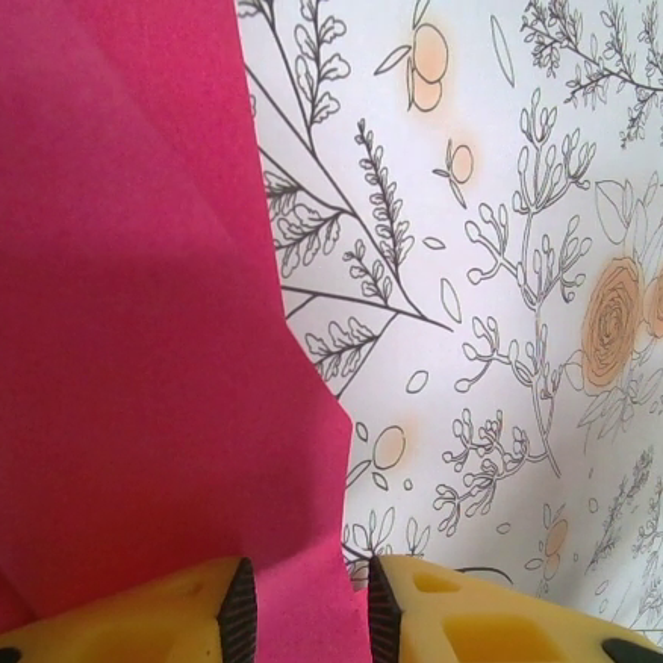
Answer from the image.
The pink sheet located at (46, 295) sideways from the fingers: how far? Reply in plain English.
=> The left-right offset of the pink sheet located at (46, 295) with respect to the end effector is 0.029 m to the left.
